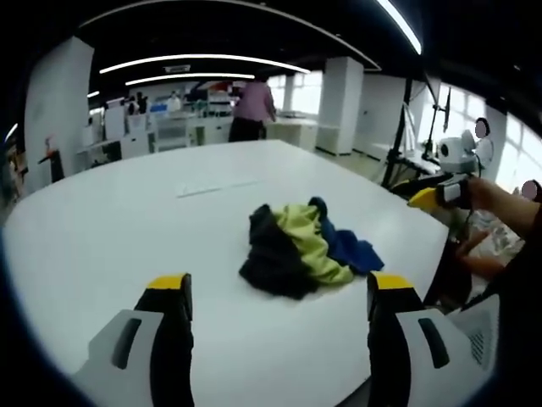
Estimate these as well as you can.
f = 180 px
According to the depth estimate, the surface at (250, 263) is 0.28 m from the camera.
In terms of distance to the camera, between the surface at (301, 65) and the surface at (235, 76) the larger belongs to the surface at (235, 76).
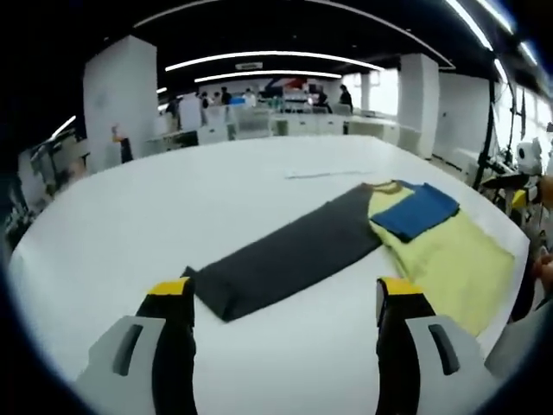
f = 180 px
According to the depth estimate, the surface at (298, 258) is 0.25 m from the camera.
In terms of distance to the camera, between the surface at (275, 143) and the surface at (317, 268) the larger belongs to the surface at (275, 143).
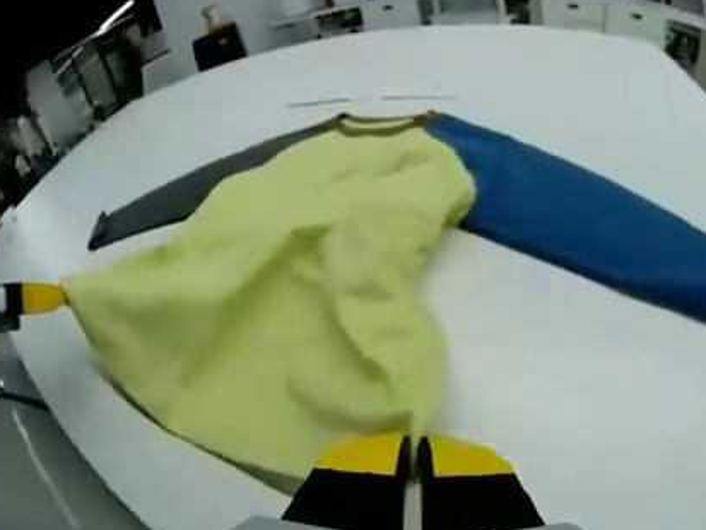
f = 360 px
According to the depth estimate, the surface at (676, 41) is 2.09 m from the camera.
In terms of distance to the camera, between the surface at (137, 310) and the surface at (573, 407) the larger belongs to the surface at (137, 310).
